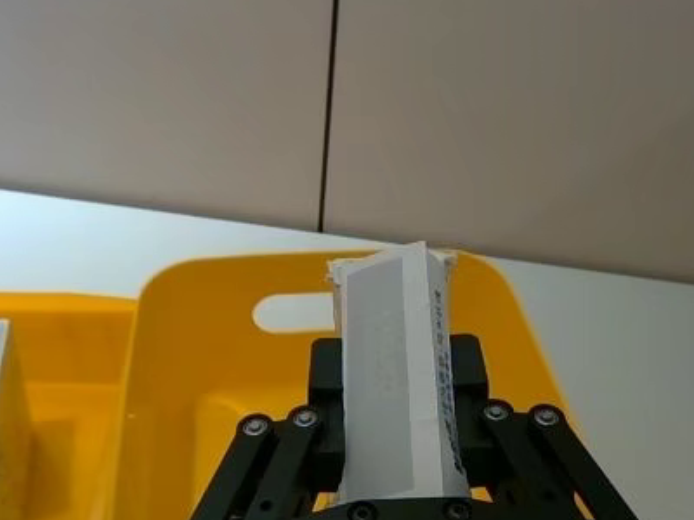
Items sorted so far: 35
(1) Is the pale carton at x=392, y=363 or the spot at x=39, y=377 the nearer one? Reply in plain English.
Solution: The pale carton at x=392, y=363, by the look of it.
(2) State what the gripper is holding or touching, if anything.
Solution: The gripper is holding a pale, box-like package with print along one side.
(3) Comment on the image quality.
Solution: Slightly soft and grainy, with muted light.
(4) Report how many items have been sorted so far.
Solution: So far, 35 items have been sorted.
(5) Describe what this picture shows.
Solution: A black two-fingered gripper holds a pale, box-like package above yellow-orange plastic bins on a white surface, with beige panels behind.
